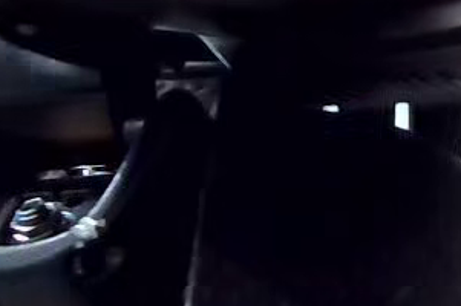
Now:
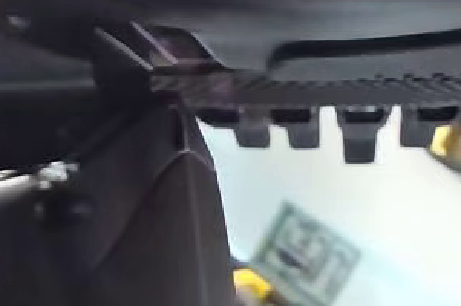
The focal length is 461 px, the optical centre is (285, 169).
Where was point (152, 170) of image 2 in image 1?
moved
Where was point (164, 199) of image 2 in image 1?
moved
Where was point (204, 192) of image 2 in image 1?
moved
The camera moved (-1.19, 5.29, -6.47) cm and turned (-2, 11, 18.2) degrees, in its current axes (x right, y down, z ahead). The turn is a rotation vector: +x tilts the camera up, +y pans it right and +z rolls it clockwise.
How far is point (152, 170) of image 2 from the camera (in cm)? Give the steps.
In image 1: it moved, so can't triangulate
Depth ≈ 6.9 cm
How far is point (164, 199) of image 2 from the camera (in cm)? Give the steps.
In image 1: it moved, so can't triangulate
Depth ≈ 7.1 cm
